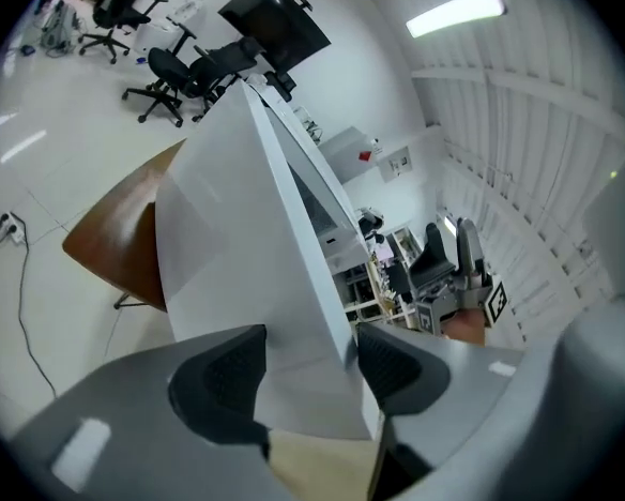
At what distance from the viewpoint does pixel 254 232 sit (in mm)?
93

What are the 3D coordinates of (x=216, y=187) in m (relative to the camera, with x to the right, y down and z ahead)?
(-0.070, -0.046, 0.104)

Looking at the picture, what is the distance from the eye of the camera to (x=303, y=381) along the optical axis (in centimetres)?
7.8

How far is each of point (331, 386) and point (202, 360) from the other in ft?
0.22

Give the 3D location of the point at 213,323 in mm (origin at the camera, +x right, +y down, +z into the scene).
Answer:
(-73, 55, 102)

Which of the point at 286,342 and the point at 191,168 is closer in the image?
the point at 286,342

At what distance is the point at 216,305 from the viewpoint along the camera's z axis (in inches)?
3.97

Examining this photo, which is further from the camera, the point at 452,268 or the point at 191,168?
the point at 452,268

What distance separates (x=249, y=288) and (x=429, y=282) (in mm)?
330

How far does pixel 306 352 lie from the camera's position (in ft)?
0.25

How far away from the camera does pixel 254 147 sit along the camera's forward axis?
0.10 meters

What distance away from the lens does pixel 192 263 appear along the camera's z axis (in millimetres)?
111

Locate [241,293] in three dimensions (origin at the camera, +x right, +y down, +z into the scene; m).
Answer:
(-0.044, 0.027, 0.093)

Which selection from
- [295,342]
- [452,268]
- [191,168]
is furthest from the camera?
[452,268]

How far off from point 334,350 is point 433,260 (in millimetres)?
315

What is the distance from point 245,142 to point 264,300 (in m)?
0.11

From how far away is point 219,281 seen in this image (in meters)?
0.10

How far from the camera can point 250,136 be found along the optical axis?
97mm

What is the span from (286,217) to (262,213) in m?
0.02

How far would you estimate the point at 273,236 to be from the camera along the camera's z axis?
3.46 inches

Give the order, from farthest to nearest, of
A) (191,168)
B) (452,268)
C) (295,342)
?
(452,268)
(191,168)
(295,342)

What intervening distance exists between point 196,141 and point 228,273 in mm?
136
